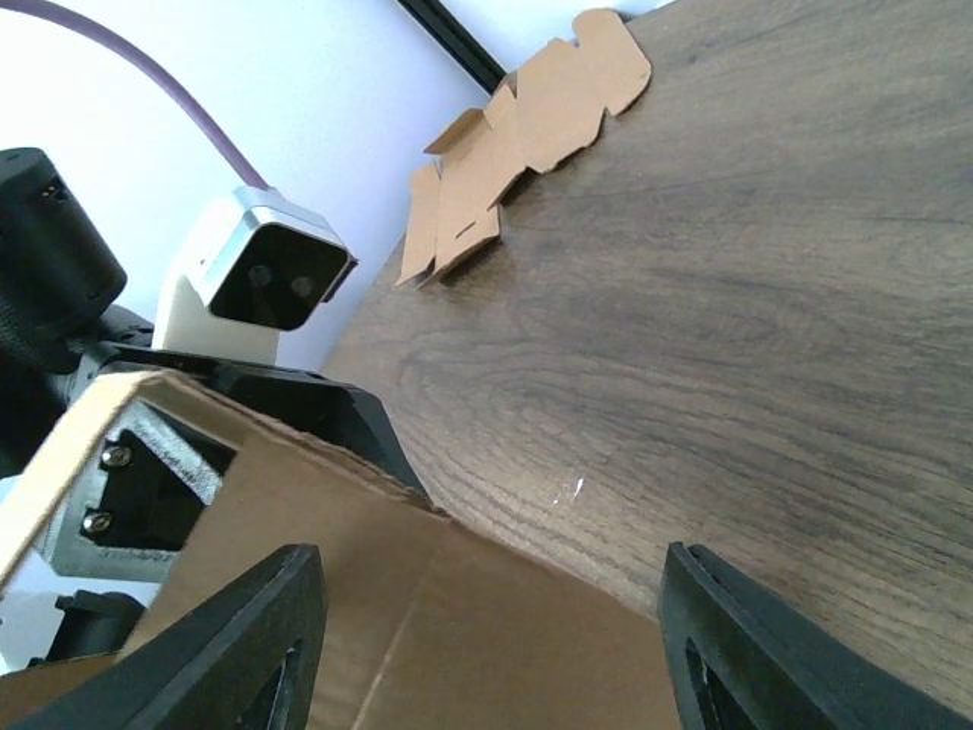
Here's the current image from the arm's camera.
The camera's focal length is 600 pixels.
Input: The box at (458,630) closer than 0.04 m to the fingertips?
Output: Yes
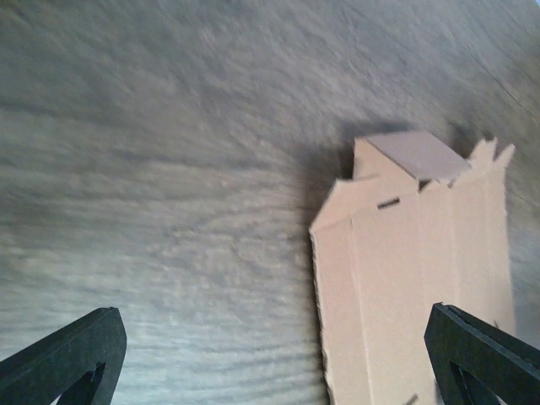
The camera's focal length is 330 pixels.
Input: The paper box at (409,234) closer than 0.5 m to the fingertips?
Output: Yes
